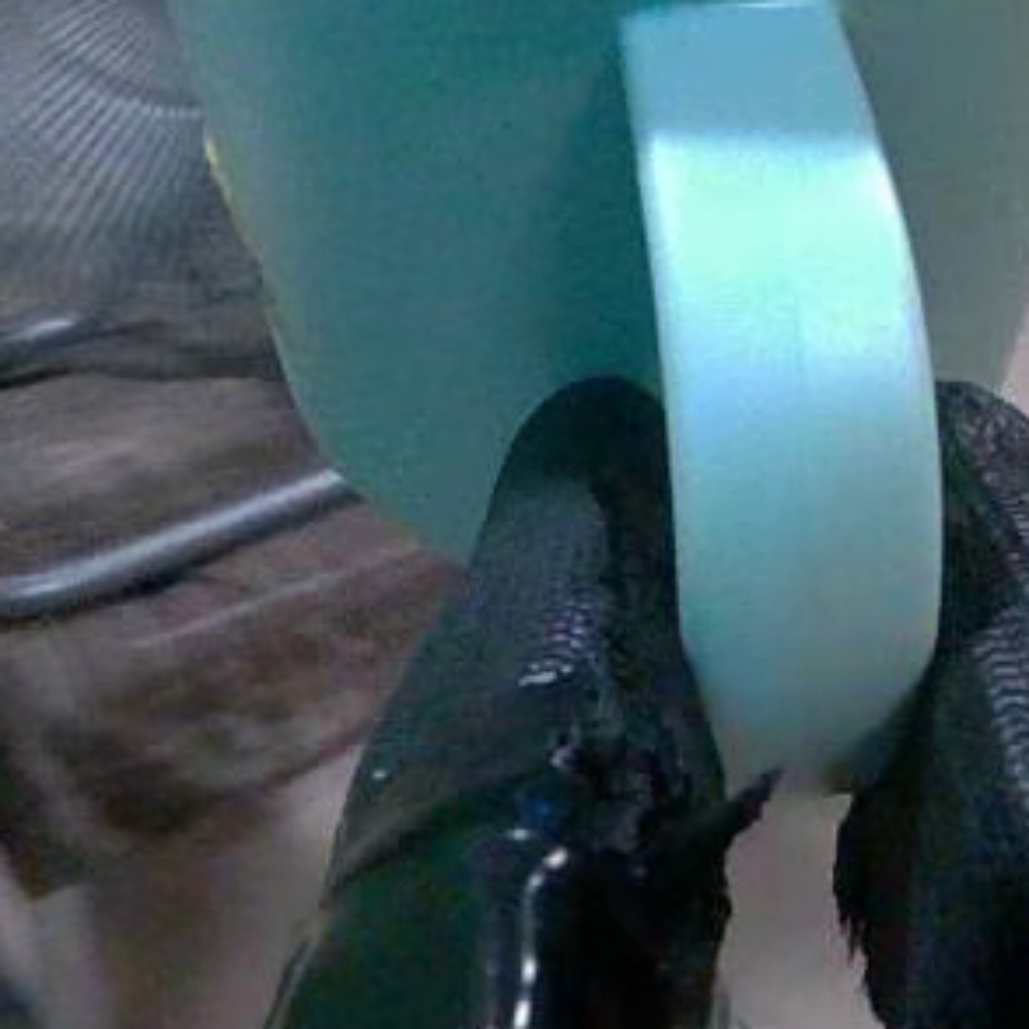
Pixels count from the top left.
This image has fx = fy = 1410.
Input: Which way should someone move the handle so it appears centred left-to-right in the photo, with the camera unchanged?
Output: Left.
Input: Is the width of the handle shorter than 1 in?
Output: Yes.
